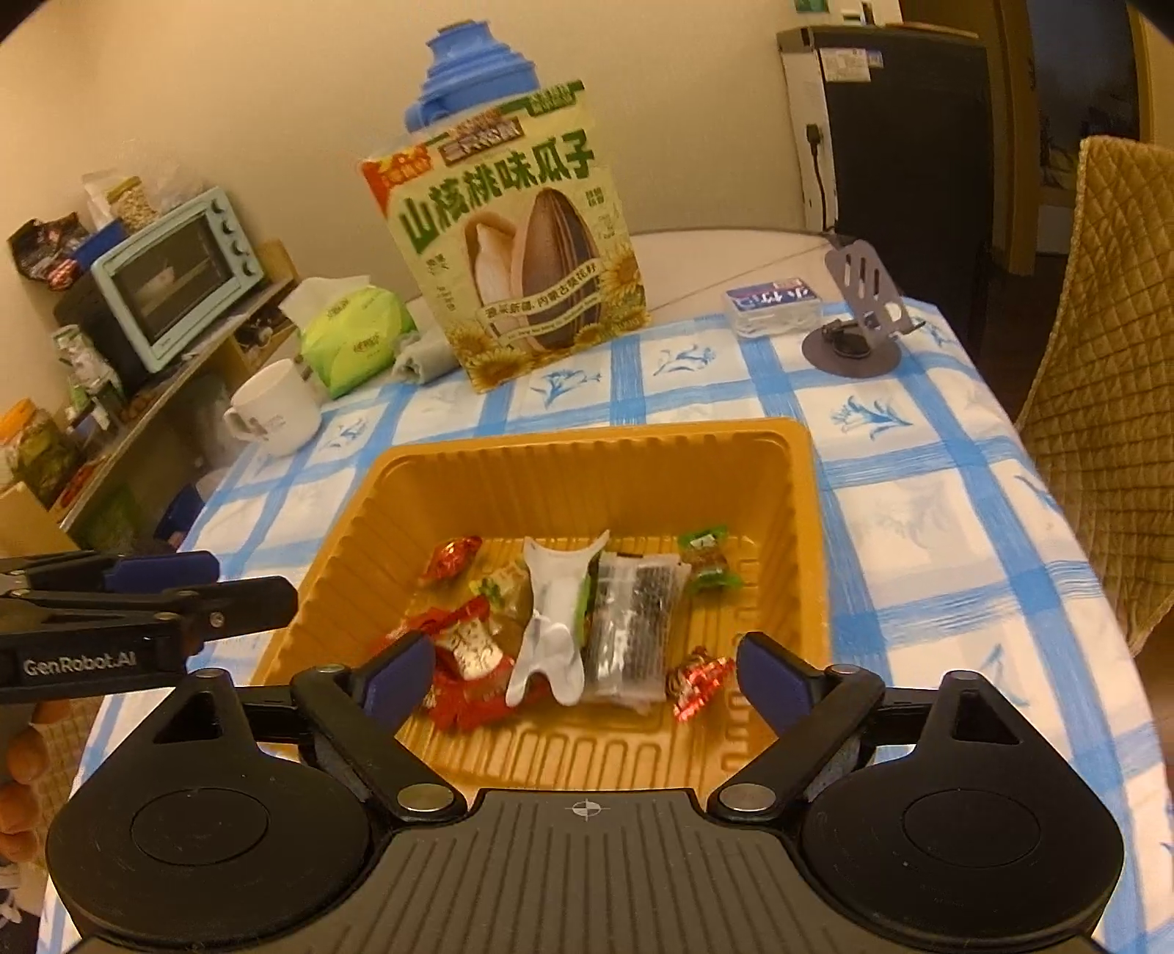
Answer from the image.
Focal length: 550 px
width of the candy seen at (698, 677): 2.9 cm
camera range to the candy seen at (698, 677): 22.7 cm
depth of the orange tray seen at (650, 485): 31.2 cm
